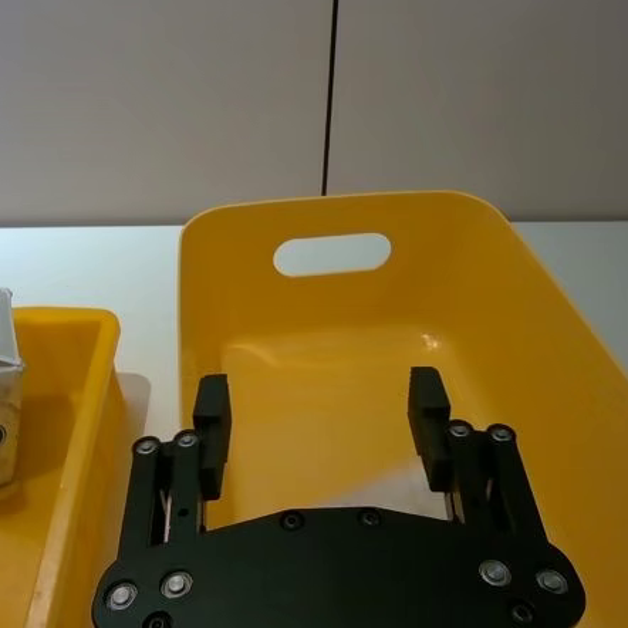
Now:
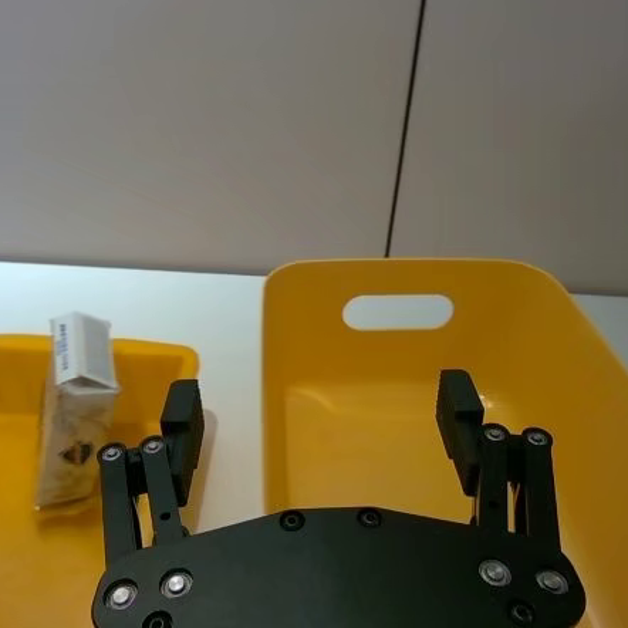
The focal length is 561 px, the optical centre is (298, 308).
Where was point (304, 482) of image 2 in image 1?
[246, 442]
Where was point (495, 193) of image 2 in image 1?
[431, 121]
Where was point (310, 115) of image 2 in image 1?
[226, 42]
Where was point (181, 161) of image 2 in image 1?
[86, 102]
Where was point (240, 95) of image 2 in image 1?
[145, 22]
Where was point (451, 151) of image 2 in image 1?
[382, 76]
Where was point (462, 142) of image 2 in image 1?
[394, 66]
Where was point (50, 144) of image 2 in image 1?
out of view
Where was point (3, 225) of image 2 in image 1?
out of view
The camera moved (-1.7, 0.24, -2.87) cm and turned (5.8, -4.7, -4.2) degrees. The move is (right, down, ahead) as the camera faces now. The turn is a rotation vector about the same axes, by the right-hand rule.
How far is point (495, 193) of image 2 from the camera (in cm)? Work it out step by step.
Same point in image 1: (431, 121)
Lens distortion: small
Without the rotation = (431, 121) rotated by (-5.8, 4.7, 4.2) degrees = (488, 190)
Disparity in x = 488 - 495 = -7 px, too small to triangulate
Depth by eye ≈ 52.8 cm
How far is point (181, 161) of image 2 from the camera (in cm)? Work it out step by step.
Same point in image 1: (86, 102)
Lens distortion: small
Without the rotation = (86, 102) rotated by (-5.8, 4.7, 4.2) degrees = (155, 156)
Disparity in x = 155 - 181 = -26 px
Pixels from centre = 155 - 298 = -143 px
Depth = (focal length * move right - pixels from centre * move ahead) / disparity = (561 * (-1.7) - (-143) * (-2.87)) / (-26) = (-953.7 - 410.41) / (-26) = -1364.11 / (-26) = 52.5 cm
